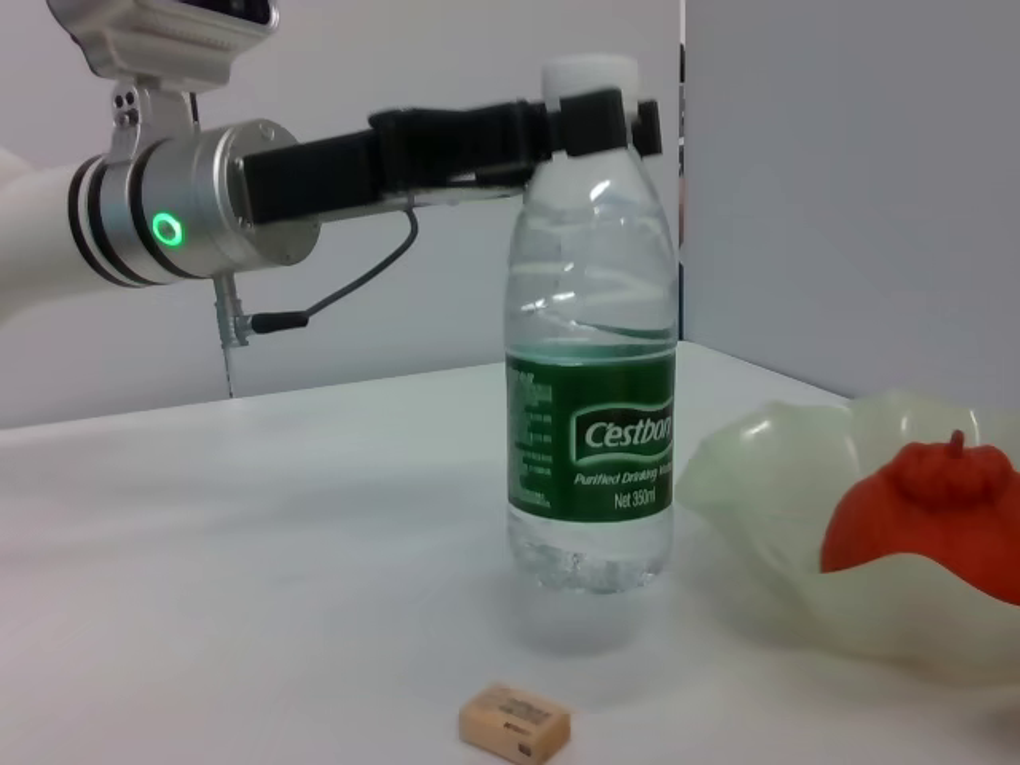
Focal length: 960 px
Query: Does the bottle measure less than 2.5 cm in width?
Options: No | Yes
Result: No
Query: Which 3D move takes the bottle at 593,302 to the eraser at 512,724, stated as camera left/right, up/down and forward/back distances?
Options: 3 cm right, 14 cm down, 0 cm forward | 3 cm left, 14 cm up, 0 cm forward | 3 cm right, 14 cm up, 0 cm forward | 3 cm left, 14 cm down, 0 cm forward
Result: 3 cm left, 14 cm down, 0 cm forward
